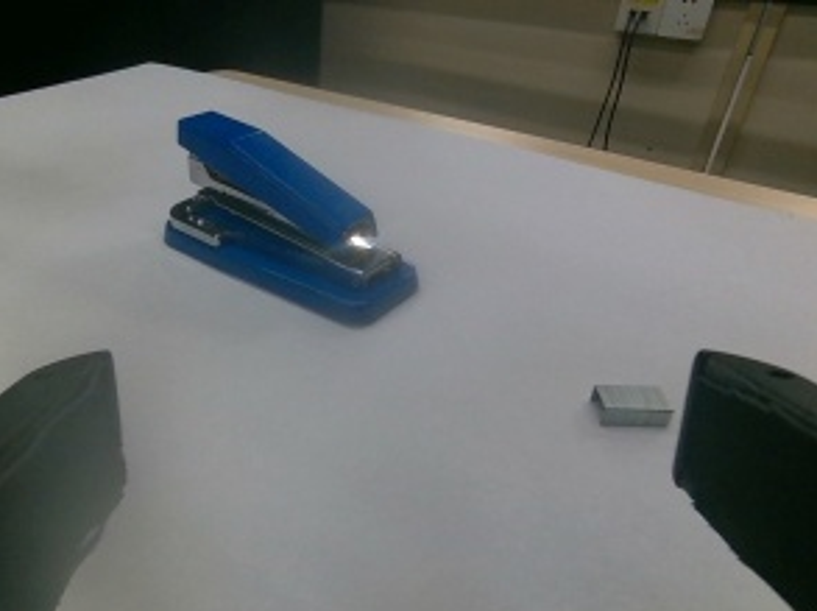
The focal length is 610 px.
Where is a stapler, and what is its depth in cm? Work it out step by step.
Position in the image: (271, 224)
Opposite edges: (261, 285), (314, 168)
Apparent span = √((314 − 261)² + (285 − 168)²) = 128 px
Actual span ≈ 5.8 cm
Depth = focal length × actual span ÷ apparent span = 610 × 5.8 ÷ 128 = 27.6 cm
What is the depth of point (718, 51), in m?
1.210
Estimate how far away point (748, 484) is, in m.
0.075
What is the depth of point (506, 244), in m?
0.320
